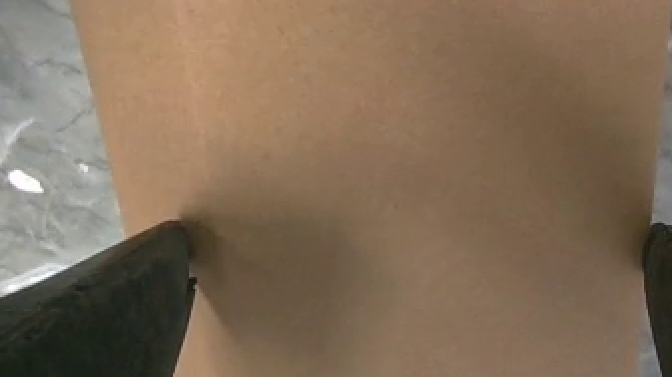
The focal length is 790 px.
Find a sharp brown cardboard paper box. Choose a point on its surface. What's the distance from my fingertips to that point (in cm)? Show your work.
Where the fingertips would meet: pixel (415, 242), depth ~ 14.9 cm
Sharp brown cardboard paper box: pixel (385, 100), depth ~ 13.7 cm
Ahead = object depth - fingertip depth = 13.7 - 14.9 = -1.2 cm
Right of the fingertips ~ -0.5 cm
Down from the fingertips ~ -2.6 cm
Straight-line distance = sqrt(ahead**2 + right**2 + down**2) = sqrt((-1.2)**2 + (-0.5)**2 + (-2.6)**2) = 2.9 cm
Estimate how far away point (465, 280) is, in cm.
15.2
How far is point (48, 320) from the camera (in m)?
0.097
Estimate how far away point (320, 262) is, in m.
0.151
